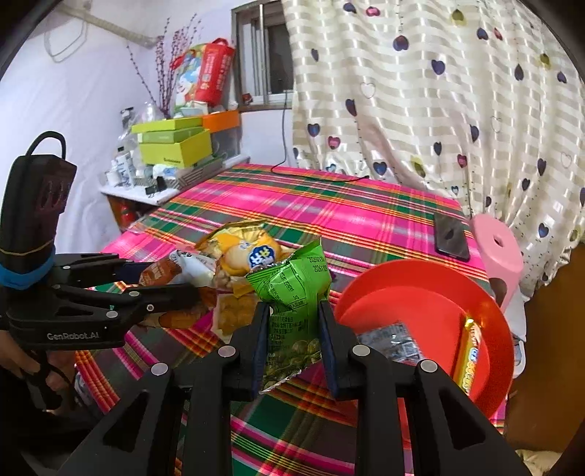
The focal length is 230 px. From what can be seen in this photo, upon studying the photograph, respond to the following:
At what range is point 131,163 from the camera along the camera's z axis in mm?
691

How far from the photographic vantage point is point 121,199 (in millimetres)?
936

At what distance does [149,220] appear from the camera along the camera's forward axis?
1.575 feet

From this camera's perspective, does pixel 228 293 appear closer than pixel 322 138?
Yes

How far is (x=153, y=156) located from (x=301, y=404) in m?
0.853

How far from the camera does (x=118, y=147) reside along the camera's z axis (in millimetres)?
642

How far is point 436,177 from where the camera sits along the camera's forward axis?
583mm

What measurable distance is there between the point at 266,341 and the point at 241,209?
421 millimetres

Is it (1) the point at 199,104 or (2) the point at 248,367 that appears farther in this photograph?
(1) the point at 199,104

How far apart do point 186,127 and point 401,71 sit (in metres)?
0.718

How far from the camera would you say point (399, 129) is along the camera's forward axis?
54.3 cm

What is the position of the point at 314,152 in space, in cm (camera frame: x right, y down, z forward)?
(7.4, -31.8, 69.6)

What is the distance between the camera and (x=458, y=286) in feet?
0.769

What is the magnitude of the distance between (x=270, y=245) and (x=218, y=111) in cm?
74.9

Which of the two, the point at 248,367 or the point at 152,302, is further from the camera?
the point at 152,302

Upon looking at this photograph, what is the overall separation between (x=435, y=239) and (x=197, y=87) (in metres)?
0.921

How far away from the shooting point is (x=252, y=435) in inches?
5.95

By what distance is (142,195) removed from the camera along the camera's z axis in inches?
25.52

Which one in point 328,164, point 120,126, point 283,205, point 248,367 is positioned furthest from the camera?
point 120,126

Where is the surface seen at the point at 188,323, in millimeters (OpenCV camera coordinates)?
(-78, 56, 151)

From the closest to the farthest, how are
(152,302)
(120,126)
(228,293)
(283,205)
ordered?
(152,302) → (228,293) → (283,205) → (120,126)

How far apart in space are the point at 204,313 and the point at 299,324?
0.278ft

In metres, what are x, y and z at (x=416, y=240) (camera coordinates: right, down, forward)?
(0.235, -0.016, 0.378)
